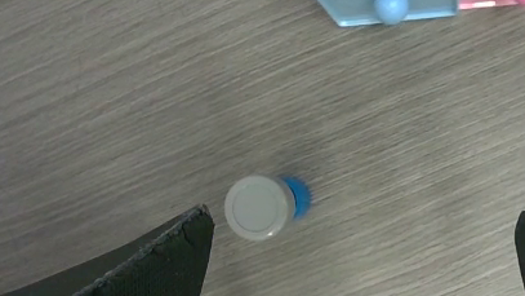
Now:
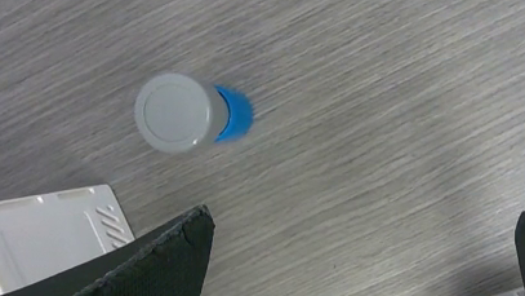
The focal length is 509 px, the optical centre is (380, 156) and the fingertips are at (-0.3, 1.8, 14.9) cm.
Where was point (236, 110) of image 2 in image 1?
[298, 197]
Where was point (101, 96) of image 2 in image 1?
[181, 175]
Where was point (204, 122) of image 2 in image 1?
[281, 217]
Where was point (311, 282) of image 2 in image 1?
out of view
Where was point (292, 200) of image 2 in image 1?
[339, 277]
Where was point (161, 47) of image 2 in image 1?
[236, 137]
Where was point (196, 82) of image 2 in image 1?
[274, 181]
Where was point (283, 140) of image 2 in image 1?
[334, 223]
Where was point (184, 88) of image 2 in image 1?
[265, 188]
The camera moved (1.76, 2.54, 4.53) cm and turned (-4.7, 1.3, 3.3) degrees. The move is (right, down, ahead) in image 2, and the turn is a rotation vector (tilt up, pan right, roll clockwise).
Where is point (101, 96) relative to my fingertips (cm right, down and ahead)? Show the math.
Same point in image 1: (181, 175)
Lens distortion: small
With the camera's turn undone = (181, 175) rotated by (4.7, -1.3, -3.3) degrees = (168, 145)
Shift in x = 168 − 101 = 67 px
Pixels from centre = 168 − 380 = -212 px
Depth = (focal length × move right − pixels from centre × move ahead) ÷ shift = (509 × 1.76 − (-212) × 4.53) ÷ 67 = (895.84 − (-960.36)) ÷ 67 = 1856.2 ÷ 67 = 27.7 cm
Right of the camera ≈ -15.3 cm
Down from the camera ≈ -3.3 cm
Offset = (right, down, depth) − fingertips = (-15.3, -3.3, 27.7) − (-0.3, 1.8, 14.9) = (-15.0, -5.1, 12.8) cm
Is that point where the fingertips would close? no
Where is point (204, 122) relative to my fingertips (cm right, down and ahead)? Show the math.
Same point in image 1: (281, 217)
Lens distortion: small
With the camera's turn undone = (281, 217) rotated by (4.7, -1.3, -3.3) degrees = (272, 181)
Shift in x = 272 − 204 = 68 px
Pixels from centre = 272 − 380 = -108 px
Depth = (focal length × move right − pixels from centre × move ahead) ÷ shift = (509 × 1.76 − (-108) × 4.53) ÷ 68 = (895.84 − (-489.24)) ÷ 68 = 1385.08 ÷ 68 = 20.4 cm
Right of the camera = (x − centre x) × depth ÷ focal length = (204 − 380) × 20.4 ÷ 509 = -7.1 cm
Down from the camera = (y − centre y) × depth ÷ focal length = (122 − 156) × 20.4 ÷ 509 = -1.4 cm
Offset = (right, down, depth) − fingertips = (-7.1, -1.4, 20.4) − (-0.3, 1.8, 14.9) = (-6.8, -3.2, 5.5) cm
Is that point where the fingertips would close? no
